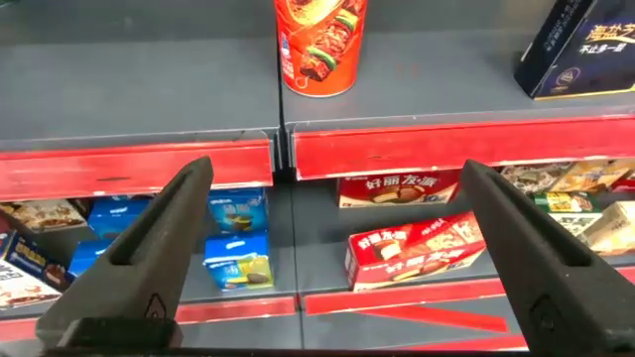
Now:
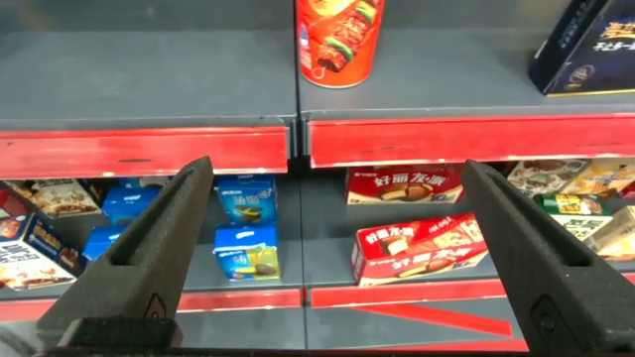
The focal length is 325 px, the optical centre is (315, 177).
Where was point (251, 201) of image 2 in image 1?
[241, 209]
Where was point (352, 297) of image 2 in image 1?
[348, 302]
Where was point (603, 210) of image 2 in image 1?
[593, 207]
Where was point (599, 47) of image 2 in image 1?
[585, 49]
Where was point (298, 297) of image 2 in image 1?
[292, 305]
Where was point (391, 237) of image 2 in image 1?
[384, 241]
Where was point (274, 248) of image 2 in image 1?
[265, 257]
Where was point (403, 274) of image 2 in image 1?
[397, 277]
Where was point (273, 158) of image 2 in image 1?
[257, 171]
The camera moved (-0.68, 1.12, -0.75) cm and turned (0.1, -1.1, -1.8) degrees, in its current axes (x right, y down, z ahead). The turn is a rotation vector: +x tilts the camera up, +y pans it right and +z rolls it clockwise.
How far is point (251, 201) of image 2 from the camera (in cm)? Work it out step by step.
Match in image 1: (241, 209)
Lens distortion: small
Without the rotation = (241, 209) rotated by (-0.1, 1.1, 1.8) degrees = (247, 207)
Shift in y = 207 − 201 = 6 px, too small to triangulate
Depth by eye ≈ 61.2 cm
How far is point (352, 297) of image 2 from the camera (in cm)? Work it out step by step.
Match in image 1: (348, 302)
Lens distortion: small
Without the rotation = (348, 302) rotated by (-0.1, 1.1, 1.8) degrees = (350, 304)
Shift in y = 304 − 297 = 7 px, too small to triangulate
Depth by eye ≈ 63.6 cm
